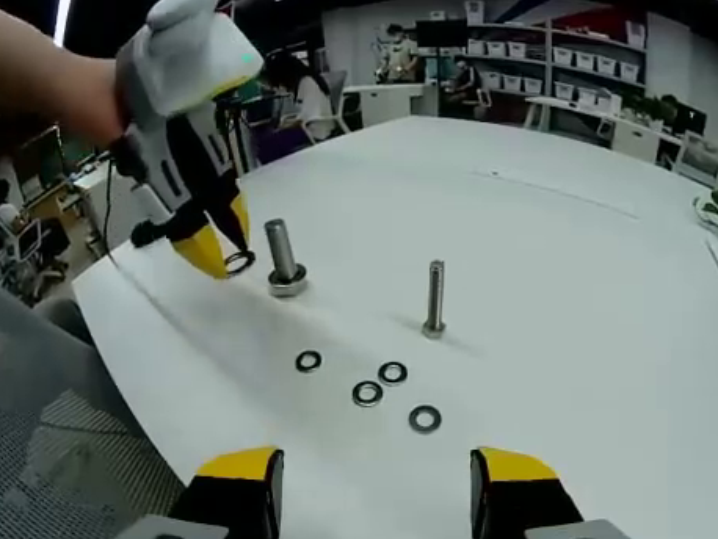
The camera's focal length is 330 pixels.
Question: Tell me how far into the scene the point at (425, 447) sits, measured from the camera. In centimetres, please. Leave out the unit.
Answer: 16.4

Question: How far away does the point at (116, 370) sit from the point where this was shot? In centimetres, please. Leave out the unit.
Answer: 23.5

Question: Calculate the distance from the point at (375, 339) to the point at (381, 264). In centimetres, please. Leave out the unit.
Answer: 10.1

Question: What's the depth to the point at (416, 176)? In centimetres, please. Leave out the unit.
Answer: 53.5

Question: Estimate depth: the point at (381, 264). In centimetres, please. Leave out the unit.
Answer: 32.4

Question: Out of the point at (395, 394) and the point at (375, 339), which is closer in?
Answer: point at (395, 394)

